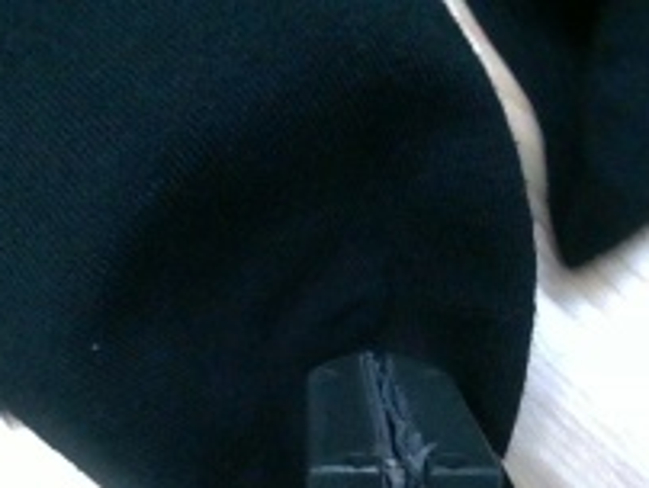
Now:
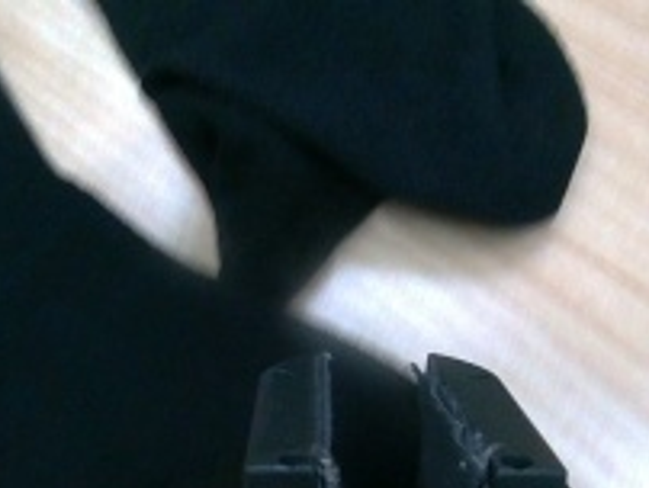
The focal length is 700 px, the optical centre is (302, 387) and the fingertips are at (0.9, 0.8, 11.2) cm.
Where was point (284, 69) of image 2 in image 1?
out of view
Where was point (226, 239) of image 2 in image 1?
[558, 139]
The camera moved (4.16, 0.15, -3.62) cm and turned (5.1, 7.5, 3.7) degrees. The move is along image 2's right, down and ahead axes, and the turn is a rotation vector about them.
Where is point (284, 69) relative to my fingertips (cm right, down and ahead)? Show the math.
In image 1: out of view, so can't triangulate
Depth by eye: about 17.8 cm
Right of the camera = (x - centre x) * depth / focal length = (284 - 302) * 17.8 / 700 = -0.5 cm
Down from the camera = (y - centre y) * depth / focal length = (69 - 387) * 17.8 / 700 = -8.1 cm
Offset = (right, down, depth) - fingertips = (-0.5, -8.1, 17.8) - (0.9, 0.8, 11.2) = (-1.4, -8.9, 6.6) cm
Is that point where the fingertips would close? no
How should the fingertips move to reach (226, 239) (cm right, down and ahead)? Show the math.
In image 1: (558, 139)
Lens distortion: small
Corrected for the turn = (558, 139) rotated by (-5.1, -7.5, -3.7) degrees = (440, 203)
Parallax in x = 440 - 226 = 214 px
Pixels from centre = 440 - 302 = 138 px
Depth = (focal length * move right - pixels from centre * move ahead) / parallax = (700 * 4.16 - 138 * (-3.62)) / 214 = (2912 - (-499.56)) / 214 = 3411.56 / 214 = 15.9 cm
Right of the camera = (x - centre x) * depth / focal length = (226 - 302) * 15.9 / 700 = -1.7 cm
Down from the camera = (y - centre y) * depth / focal length = (239 - 387) * 15.9 / 700 = -3.4 cm
Offset = (right, down, depth) - fingertips = (-1.7, -3.4, 15.9) - (0.9, 0.8, 11.2) = (-2.6, -4.2, 4.7) cm
Is that point where the fingertips would close? no
